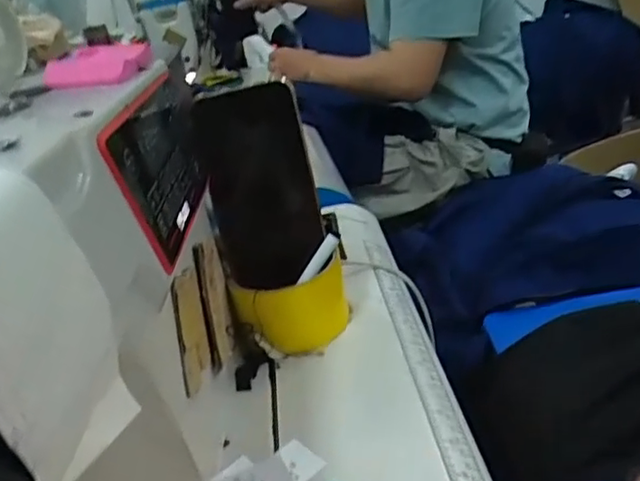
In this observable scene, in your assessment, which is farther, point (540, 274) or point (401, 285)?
point (540, 274)

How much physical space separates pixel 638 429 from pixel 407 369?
0.373m

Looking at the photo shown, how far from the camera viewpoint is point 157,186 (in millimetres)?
309

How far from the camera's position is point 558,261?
93.5 centimetres

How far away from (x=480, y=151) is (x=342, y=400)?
843 millimetres

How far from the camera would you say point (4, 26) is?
4.334 ft

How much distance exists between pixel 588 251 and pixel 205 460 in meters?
0.748

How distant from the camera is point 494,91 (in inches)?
42.75

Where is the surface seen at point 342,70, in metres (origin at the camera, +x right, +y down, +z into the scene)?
(0.040, -0.307, 1.111)

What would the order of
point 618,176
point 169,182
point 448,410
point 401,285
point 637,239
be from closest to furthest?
point 169,182 → point 448,410 → point 401,285 → point 637,239 → point 618,176

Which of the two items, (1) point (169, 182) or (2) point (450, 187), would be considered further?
(2) point (450, 187)

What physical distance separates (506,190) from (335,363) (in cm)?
77.5

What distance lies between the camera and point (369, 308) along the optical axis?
49.2 centimetres

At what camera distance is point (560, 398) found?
0.666 meters

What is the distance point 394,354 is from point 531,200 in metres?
0.705

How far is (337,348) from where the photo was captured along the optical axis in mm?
451

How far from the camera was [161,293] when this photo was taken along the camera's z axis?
0.991 feet

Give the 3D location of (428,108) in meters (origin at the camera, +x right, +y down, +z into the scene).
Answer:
(0.193, -0.237, 1.101)

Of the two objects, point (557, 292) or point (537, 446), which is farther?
point (557, 292)

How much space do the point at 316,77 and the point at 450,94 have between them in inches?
9.87

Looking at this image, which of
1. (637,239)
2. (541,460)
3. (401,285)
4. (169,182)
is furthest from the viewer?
(637,239)

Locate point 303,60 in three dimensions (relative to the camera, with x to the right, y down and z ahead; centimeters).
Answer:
(-3.1, -33.9, 116.0)

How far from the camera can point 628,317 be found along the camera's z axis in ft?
2.484
